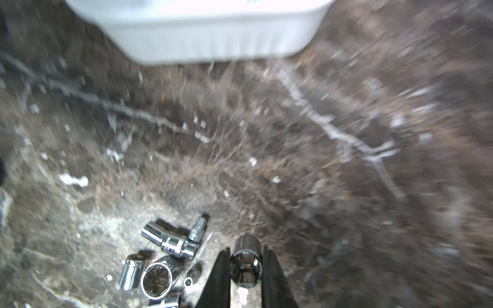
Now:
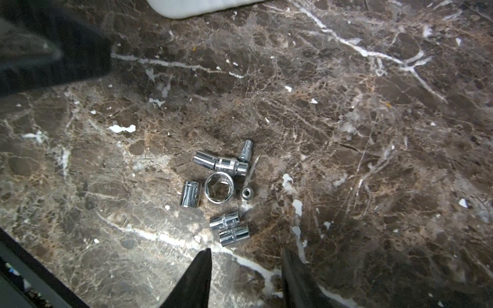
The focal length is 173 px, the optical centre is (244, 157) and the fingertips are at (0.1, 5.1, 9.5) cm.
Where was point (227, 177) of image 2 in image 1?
[166, 269]
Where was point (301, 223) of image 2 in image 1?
out of view
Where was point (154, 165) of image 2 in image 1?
[102, 227]
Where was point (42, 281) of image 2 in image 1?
out of view
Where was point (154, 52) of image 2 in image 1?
[120, 97]
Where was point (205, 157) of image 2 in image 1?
[154, 231]
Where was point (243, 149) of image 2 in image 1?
[194, 228]
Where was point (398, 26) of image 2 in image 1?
[368, 111]
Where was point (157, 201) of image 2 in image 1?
[100, 269]
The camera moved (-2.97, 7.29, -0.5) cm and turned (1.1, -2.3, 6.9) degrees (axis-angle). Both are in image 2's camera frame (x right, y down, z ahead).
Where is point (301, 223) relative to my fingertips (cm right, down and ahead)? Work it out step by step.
Same point in image 1: out of view, so can't triangulate
Estimated depth ~ 15.1 cm
Right of the camera ~ 5.0 cm
Down from the camera ~ 5.4 cm
Offset = (right, down, depth) - fingertips = (5.0, 5.4, 15.1) - (0.1, 5.1, 9.5) = (4.9, 0.3, 5.6) cm
Between the fingers? no
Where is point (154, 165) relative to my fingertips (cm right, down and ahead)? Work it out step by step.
Same point in image 1: (102, 227)
Lens distortion: small
With the camera's turn undone = (102, 227) rotated by (-1.1, 2.3, -6.9) degrees = (121, 245)
Shift in y = 245 - 165 = 80 px
Pixels from centre = 245 - 157 = 88 px
Depth = (focal length * move down - pixels from centre * move ahead) / shift = (173 * 7.29 - 88 * (-0.5)) / 80 = (1261.17 - (-44)) / 80 = 1305.17 / 80 = 16.3 cm
Right of the camera = (x - centre x) * depth / focal length = (154 - 244) * 16.3 / 173 = -8.5 cm
Down from the camera = (y - centre y) * depth / focal length = (165 - 157) * 16.3 / 173 = 0.8 cm
Offset = (right, down, depth) - fingertips = (-8.5, 0.8, 16.3) - (0.1, 5.1, 9.5) = (-8.6, -4.3, 6.8) cm
Between the fingers? no
